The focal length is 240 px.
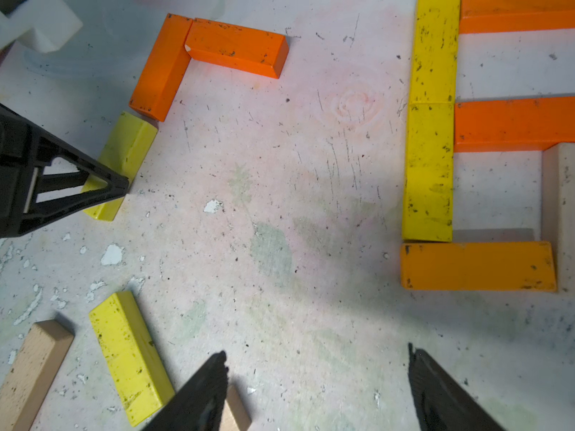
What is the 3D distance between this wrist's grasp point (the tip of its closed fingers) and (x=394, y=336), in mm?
94

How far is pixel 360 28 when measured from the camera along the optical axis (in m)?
0.20

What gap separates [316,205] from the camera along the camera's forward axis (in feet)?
0.62

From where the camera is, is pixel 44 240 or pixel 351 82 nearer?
pixel 351 82

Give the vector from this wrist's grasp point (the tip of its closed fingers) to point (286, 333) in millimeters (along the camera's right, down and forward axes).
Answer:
(-10, 29, 85)

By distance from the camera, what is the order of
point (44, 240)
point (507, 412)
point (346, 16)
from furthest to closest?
1. point (44, 240)
2. point (346, 16)
3. point (507, 412)

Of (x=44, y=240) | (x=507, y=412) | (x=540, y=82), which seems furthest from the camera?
(x=44, y=240)

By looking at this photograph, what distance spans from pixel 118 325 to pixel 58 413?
0.10 meters

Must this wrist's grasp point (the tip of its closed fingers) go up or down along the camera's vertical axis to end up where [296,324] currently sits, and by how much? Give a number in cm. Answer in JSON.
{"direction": "down", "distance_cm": 2.2}

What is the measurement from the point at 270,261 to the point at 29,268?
0.787 ft

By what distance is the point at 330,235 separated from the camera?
7.16 inches

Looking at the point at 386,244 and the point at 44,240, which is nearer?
the point at 386,244

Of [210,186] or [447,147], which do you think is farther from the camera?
[210,186]

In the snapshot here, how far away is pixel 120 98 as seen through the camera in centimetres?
26.3

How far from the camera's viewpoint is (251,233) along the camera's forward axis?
0.20m

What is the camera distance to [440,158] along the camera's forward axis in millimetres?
156

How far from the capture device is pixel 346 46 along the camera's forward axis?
20.5 cm

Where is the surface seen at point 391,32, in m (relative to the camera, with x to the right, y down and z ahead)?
(0.087, -0.141, 0.196)

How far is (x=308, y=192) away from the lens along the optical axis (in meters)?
0.19

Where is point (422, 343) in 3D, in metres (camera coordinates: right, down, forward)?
(0.091, 0.081, 0.153)

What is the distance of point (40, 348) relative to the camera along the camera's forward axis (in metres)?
0.22

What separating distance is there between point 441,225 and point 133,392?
24.5 centimetres

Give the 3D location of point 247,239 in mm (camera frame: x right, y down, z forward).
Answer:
(-31, 18, 199)

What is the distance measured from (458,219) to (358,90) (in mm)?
121

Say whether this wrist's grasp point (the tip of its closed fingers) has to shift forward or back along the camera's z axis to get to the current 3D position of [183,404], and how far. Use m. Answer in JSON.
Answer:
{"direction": "back", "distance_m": 0.023}

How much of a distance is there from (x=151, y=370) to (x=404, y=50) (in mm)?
302

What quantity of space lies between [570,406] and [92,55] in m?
0.48
